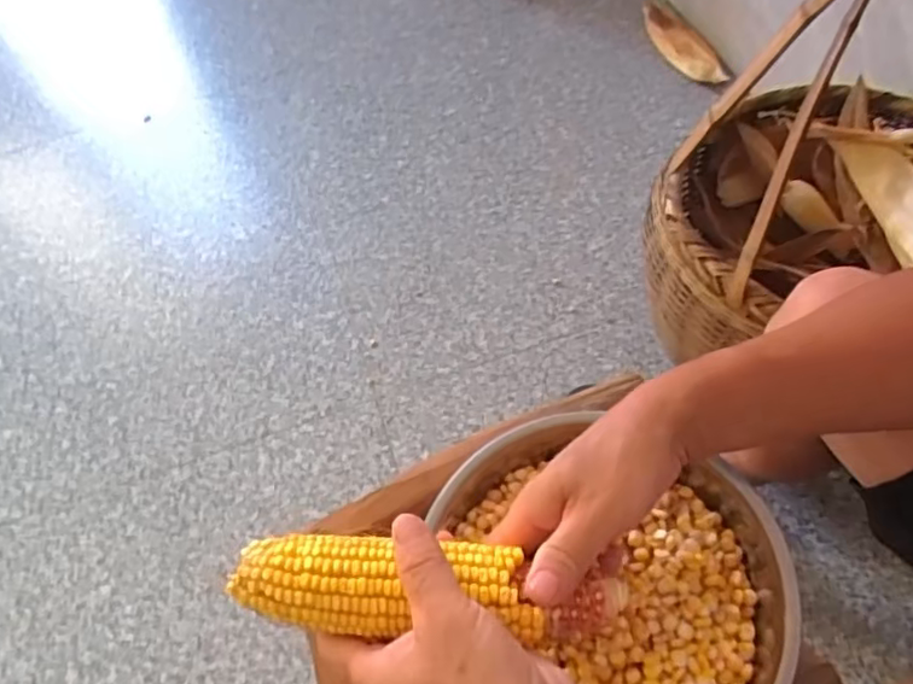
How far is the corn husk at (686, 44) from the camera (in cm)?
127.3
